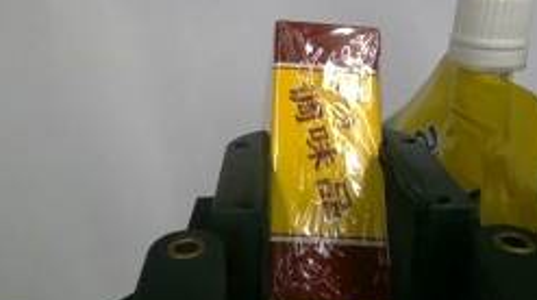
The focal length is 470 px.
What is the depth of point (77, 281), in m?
0.281
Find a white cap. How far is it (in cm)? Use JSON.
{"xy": [490, 38], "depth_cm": 12.4}
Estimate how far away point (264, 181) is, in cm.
8.5
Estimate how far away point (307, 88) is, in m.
0.112
